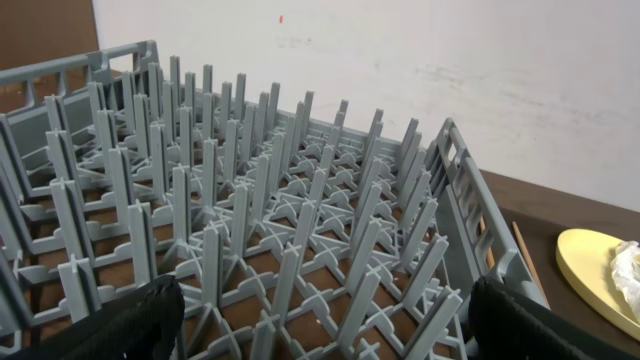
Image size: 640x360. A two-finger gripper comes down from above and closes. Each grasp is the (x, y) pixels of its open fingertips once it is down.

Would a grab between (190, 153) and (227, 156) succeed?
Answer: No

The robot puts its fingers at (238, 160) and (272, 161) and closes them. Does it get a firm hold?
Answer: No

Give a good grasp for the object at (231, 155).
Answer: [[211, 146], [251, 146]]

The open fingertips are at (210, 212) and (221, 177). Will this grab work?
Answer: No

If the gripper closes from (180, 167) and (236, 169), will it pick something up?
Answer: Yes

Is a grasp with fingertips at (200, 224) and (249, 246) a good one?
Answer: No

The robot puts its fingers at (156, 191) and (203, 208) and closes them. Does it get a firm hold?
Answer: Yes

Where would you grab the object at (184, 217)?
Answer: [[156, 196], [205, 202]]

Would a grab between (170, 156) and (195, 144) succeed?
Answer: No

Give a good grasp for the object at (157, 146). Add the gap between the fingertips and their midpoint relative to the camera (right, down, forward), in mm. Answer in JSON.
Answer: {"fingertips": [[136, 156], [181, 152]], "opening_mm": 42, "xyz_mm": [-165, -27, 328]}

